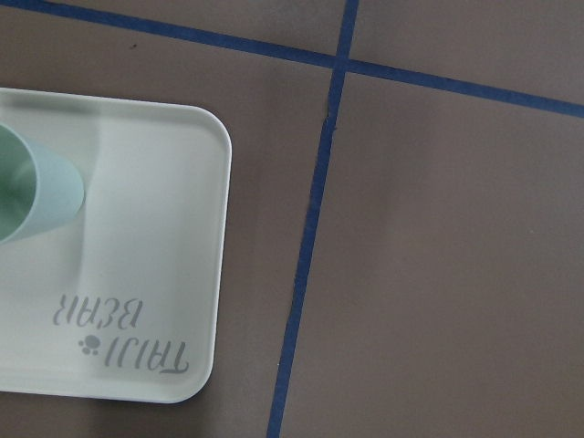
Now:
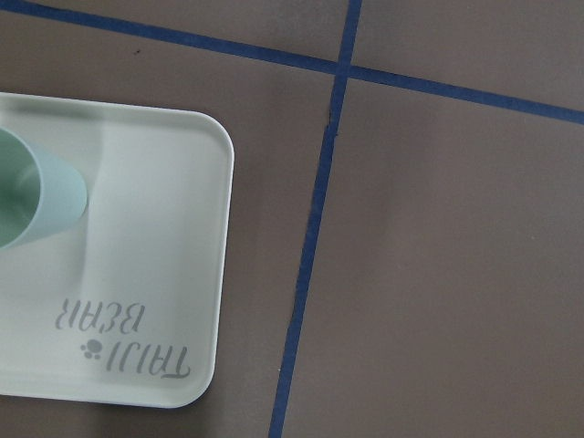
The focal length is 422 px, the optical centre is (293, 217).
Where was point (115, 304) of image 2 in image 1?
[113, 299]
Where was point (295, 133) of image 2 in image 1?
[293, 128]
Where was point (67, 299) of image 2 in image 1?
[64, 295]
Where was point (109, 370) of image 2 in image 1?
[107, 365]
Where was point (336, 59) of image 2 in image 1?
[334, 53]
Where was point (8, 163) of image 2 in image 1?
[5, 159]
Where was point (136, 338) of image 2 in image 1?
[134, 333]
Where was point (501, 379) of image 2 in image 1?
[499, 373]
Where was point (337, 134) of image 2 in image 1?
[335, 128]
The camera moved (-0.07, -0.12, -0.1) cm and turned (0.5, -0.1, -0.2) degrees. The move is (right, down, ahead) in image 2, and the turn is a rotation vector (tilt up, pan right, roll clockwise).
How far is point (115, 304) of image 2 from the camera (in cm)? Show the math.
Match in image 1: (113, 299)
Lens distortion: small
With the camera's turn undone = (113, 299) rotated by (-0.5, 0.1, 0.2) degrees = (113, 302)
Shift in x = 113 − 115 = -2 px, too small to triangulate
Estimated depth ≈ 32.4 cm
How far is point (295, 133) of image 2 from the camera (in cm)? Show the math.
Match in image 1: (293, 128)
Lens distortion: small
With the camera's turn undone = (293, 128) rotated by (-0.5, 0.1, 0.2) degrees = (294, 132)
Shift in x = 294 − 295 = -1 px, too small to triangulate
Estimated depth ≈ 33.1 cm
